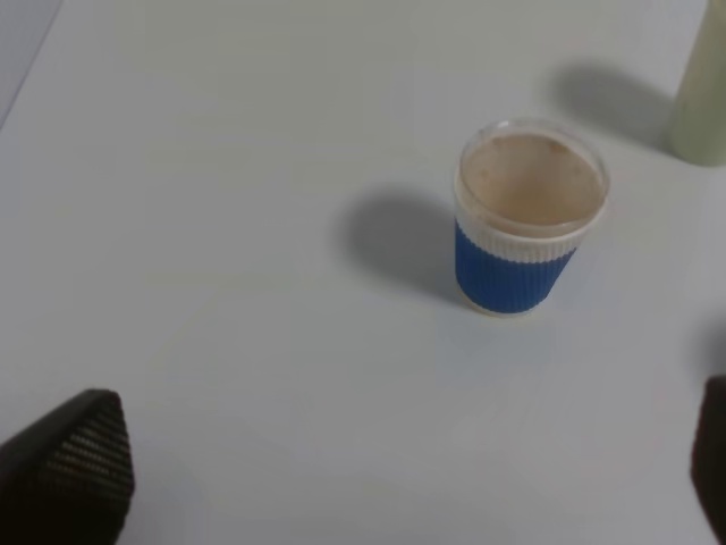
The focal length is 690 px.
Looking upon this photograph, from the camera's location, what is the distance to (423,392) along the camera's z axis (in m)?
0.373

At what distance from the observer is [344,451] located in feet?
1.156

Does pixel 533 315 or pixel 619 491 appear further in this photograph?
pixel 533 315

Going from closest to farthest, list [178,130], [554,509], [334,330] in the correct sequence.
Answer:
[554,509]
[334,330]
[178,130]

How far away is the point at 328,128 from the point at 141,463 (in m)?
0.270

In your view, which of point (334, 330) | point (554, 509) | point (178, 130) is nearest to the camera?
point (554, 509)

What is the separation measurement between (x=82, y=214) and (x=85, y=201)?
1.2 centimetres

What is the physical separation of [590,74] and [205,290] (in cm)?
33.8

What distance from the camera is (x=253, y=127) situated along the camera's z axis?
509 millimetres

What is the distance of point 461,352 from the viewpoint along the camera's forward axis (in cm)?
38.9

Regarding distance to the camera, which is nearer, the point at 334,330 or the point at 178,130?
the point at 334,330

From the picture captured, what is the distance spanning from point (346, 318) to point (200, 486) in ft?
0.400

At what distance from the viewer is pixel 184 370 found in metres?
0.384

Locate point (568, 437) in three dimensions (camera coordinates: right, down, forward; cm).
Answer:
(10.6, 8.7, 35.5)

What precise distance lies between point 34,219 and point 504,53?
370 mm

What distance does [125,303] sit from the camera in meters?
0.414

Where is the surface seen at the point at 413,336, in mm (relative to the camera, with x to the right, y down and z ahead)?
(29, 39, 396)

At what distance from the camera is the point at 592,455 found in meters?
0.349

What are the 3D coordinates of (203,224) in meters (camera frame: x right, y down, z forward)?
(-0.104, -0.029, 0.452)

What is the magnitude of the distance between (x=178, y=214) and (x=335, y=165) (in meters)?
0.112

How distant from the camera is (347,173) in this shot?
480mm

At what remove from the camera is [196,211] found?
18.08 inches

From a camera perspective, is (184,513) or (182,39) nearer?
(184,513)
